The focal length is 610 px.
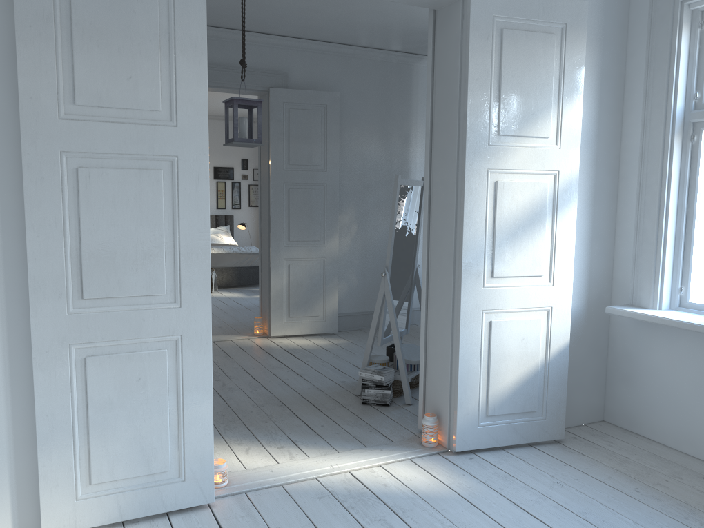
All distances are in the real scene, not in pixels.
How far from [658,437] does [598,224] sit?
124 centimetres

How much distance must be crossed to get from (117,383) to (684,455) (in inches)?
113

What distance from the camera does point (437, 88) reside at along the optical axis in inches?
127

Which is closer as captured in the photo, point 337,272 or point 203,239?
point 203,239

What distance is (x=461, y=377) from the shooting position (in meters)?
3.15

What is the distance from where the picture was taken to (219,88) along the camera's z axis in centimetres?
554

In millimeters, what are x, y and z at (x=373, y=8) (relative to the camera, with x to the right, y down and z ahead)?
(164, -1990, 4809)

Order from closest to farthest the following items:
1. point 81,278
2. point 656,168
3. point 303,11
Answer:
point 81,278 < point 656,168 < point 303,11

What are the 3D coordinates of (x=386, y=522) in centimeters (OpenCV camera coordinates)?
(14, 107, 251)

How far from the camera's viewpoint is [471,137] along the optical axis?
3031mm

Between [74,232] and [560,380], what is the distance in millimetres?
2528

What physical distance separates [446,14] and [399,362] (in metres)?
2.10

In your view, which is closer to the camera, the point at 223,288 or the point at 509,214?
the point at 509,214

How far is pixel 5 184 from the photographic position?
2.23 m

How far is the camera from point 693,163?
324 centimetres

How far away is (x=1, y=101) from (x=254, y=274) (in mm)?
7195

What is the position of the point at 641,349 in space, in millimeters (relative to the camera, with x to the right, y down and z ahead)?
(1655, 490, 3489)

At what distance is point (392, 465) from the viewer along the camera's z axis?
3064 millimetres

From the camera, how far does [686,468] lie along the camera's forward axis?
3060mm

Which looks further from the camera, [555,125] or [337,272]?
[337,272]

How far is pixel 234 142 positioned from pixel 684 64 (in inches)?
109

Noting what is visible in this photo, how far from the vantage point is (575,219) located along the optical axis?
3.26m

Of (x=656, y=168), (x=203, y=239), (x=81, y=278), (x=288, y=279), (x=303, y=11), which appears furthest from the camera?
(x=288, y=279)
